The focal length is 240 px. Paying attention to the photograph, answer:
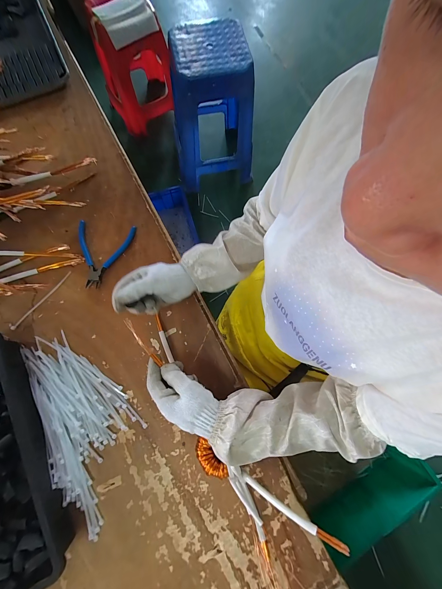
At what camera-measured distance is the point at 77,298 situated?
463 millimetres

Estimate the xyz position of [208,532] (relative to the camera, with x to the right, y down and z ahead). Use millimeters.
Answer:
(-20, 383, 378)

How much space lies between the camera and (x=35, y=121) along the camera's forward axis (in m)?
0.55

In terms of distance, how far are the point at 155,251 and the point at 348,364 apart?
1.317 feet

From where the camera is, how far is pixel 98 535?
37.4cm

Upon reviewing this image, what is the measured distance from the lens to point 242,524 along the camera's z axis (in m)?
0.38

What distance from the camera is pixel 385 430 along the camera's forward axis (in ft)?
0.96

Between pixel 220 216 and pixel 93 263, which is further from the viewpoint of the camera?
pixel 220 216

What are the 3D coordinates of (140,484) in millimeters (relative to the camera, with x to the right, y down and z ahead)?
(-135, 318, 394)

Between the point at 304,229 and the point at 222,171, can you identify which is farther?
the point at 222,171

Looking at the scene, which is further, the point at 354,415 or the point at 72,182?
the point at 72,182

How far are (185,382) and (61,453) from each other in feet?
0.83

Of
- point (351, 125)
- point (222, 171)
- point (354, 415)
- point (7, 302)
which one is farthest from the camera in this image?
point (222, 171)

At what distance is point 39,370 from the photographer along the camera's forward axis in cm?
42.5

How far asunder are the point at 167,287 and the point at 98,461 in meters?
0.32

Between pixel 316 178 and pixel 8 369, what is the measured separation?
1.760 feet

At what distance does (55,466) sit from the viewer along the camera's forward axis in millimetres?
382

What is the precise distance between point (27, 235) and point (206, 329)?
0.41 meters

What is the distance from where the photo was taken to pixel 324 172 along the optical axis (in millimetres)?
249

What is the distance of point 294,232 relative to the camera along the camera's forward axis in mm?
276

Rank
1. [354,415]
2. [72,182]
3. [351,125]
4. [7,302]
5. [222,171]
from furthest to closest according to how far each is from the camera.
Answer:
[222,171], [72,182], [7,302], [354,415], [351,125]

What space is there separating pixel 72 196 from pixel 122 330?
316 millimetres

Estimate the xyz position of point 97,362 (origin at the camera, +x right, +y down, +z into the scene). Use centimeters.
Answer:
(-23.0, 12.7, 43.7)
